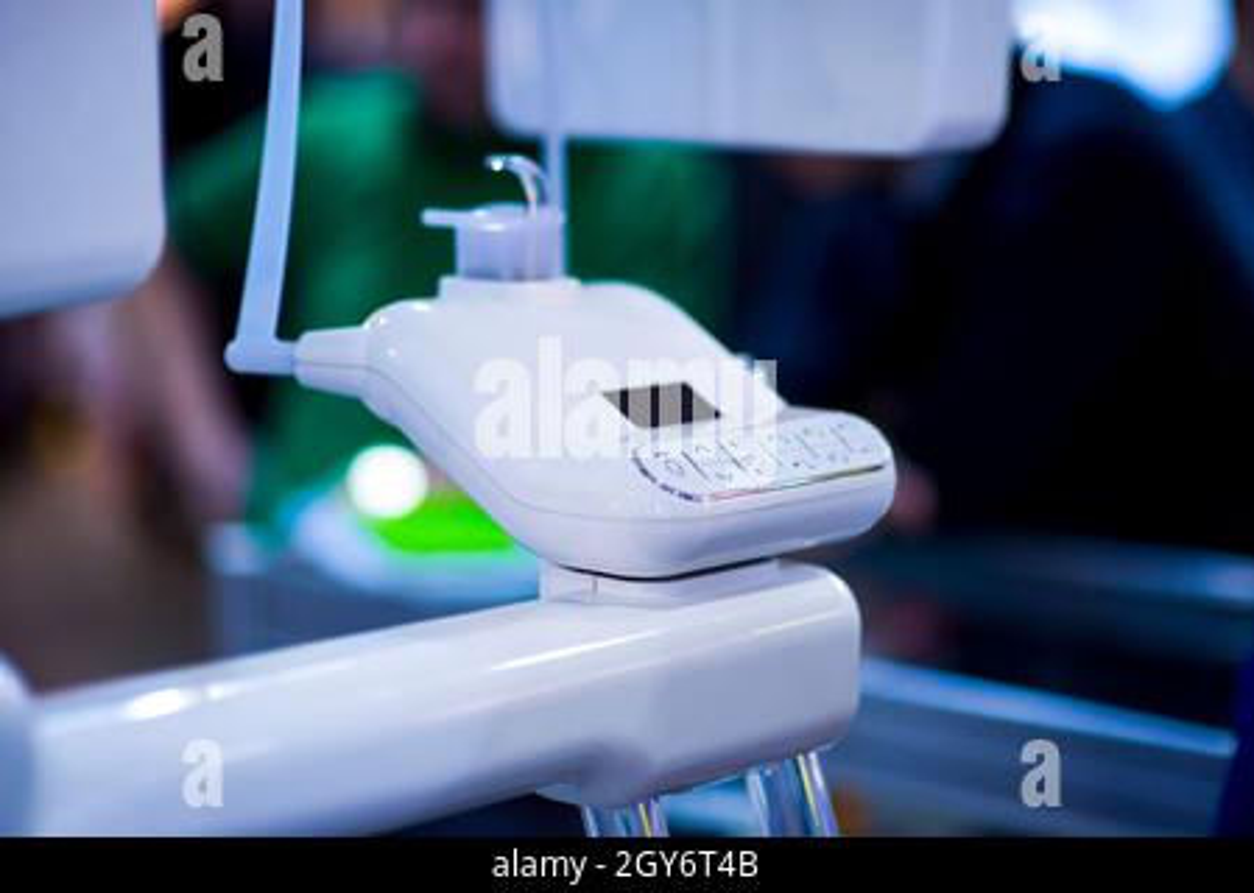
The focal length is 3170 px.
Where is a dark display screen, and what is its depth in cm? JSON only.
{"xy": [660, 406], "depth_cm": 139.7}
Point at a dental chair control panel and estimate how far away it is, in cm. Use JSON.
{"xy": [601, 408], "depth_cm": 137.2}
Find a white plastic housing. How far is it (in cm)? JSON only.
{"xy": [462, 715], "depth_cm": 127.0}
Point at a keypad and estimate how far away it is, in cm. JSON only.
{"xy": [763, 456], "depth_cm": 137.8}
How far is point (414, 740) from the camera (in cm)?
125.8
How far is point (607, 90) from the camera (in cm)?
165.1
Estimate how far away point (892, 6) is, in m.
1.51
